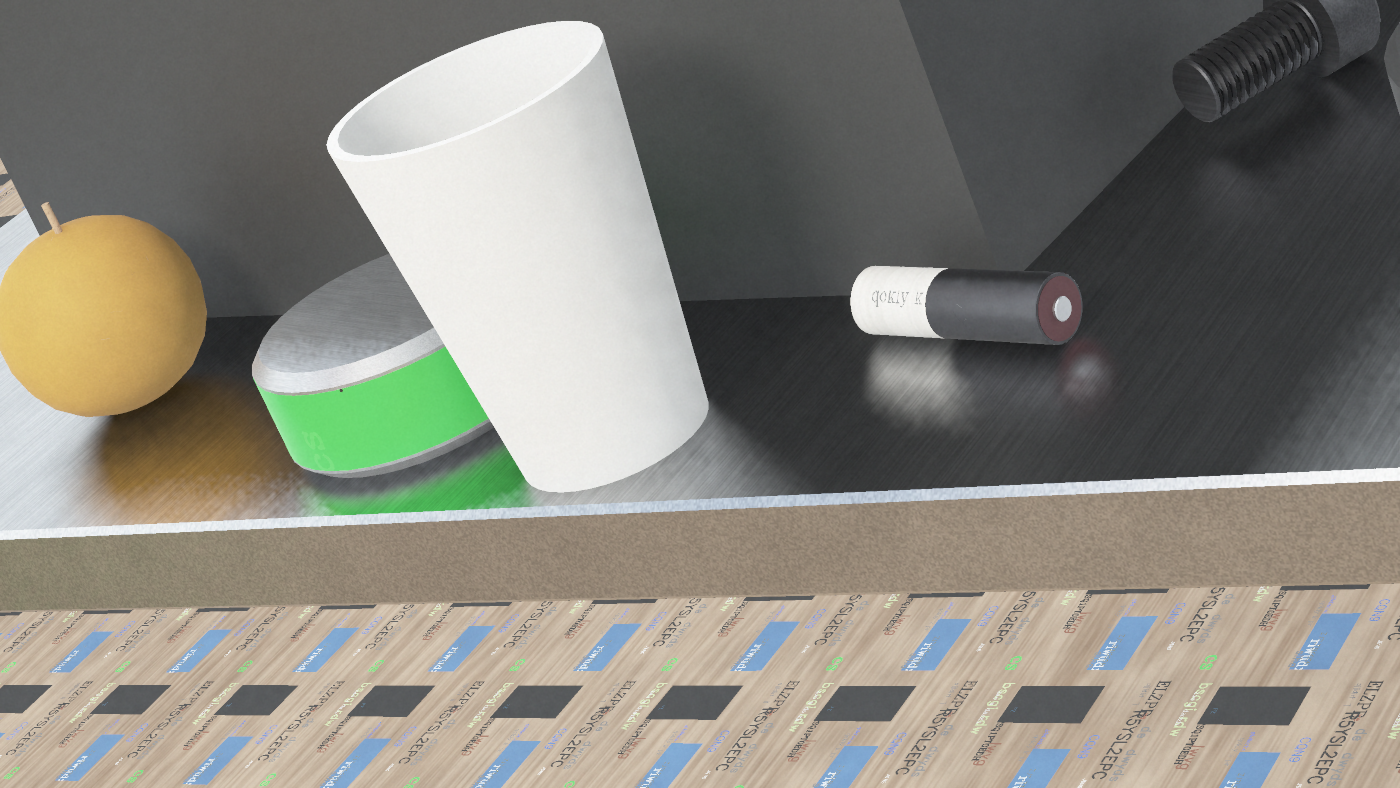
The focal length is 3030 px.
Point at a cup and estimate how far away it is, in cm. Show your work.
Position in the image: (533, 248)
Edges: (453, 51), (579, 489)
Size in pixels = sqrt((579 - 453)^2 + (489 - 51)^2) = 456 px
True size ≈ 12.2 cm
Distance from the camera = focal length * true size / size in pixels = 3030 * 12.2 / 456 = 81.1 cm
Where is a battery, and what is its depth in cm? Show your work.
Position in the image: (967, 304)
Edges: (965, 339), (968, 269)
Size in pixels = sqrt((968 - 965)^2 + (339 - 269)^2) = 70 px
True size ≈ 1.8 cm
Distance from the camera = focal length * true size / size in pixels = 3030 * 1.8 / 70 = 77.9 cm
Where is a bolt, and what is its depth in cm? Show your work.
Position in the image: (1274, 51)
Edges: (1174, 86), (1377, 5)
Size in pixels = sqrt((1377 - 1174)^2 + (86 - 5)^2) = 219 px
True size ≈ 6.0 cm
Distance from the camera = focal length * true size / size in pixels = 3030 * 6.0 / 219 = 83.0 cm
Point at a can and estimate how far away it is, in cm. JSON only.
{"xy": [364, 378], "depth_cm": 83.2}
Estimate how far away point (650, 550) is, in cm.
77.8
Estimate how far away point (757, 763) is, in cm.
215.8
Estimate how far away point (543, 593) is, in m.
0.808
